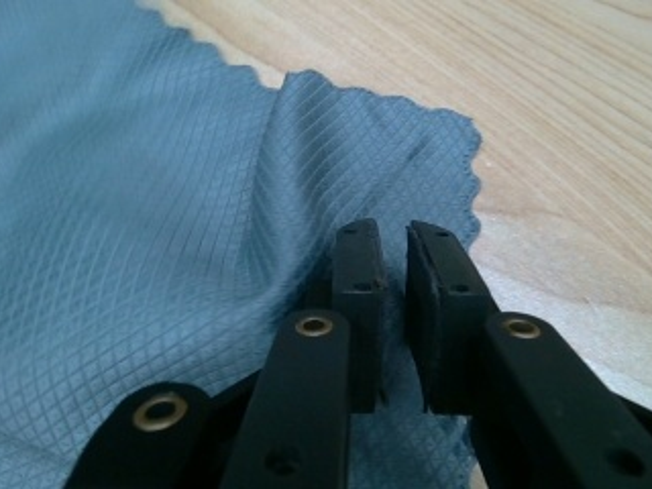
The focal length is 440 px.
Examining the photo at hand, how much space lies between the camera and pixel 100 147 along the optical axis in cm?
10.9

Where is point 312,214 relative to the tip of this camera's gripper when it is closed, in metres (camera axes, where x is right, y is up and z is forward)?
(-0.019, 0.013, -0.014)

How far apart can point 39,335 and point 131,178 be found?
0.04m

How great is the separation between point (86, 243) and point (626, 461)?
0.330ft

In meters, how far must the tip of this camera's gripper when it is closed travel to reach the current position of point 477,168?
0.04

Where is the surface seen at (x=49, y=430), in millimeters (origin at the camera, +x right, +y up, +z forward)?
(-50, -34, 83)

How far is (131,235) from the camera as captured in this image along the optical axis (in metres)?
0.10

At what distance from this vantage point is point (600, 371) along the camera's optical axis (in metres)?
0.10

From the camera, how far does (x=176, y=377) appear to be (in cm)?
8.5

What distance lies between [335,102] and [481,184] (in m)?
0.05

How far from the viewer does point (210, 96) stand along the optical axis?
0.432 feet

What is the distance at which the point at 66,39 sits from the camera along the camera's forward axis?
0.460 ft

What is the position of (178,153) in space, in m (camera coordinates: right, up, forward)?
(-0.035, 0.022, 0.110)

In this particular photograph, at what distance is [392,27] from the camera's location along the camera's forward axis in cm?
14.7

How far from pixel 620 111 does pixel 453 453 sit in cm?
12.0

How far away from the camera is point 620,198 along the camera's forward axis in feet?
0.40

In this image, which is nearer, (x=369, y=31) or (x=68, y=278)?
(x=68, y=278)

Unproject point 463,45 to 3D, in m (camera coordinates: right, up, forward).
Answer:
(0.046, 0.066, 0.144)

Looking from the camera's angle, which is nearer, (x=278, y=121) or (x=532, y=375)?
(x=532, y=375)

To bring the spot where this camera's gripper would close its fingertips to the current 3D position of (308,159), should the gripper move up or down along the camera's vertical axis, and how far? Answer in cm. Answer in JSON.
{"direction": "up", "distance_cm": 2.6}

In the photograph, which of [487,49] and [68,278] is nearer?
[68,278]

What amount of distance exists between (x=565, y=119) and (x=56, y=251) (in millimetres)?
142

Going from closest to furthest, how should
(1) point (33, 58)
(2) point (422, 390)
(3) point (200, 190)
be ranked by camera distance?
(2) point (422, 390) → (3) point (200, 190) → (1) point (33, 58)

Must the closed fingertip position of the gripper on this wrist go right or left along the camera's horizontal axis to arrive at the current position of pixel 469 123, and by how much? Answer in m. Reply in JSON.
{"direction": "right", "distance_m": 0.027}

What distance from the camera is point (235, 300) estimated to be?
0.09m

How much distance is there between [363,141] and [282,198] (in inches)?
1.09

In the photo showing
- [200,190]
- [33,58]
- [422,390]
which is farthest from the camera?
[33,58]
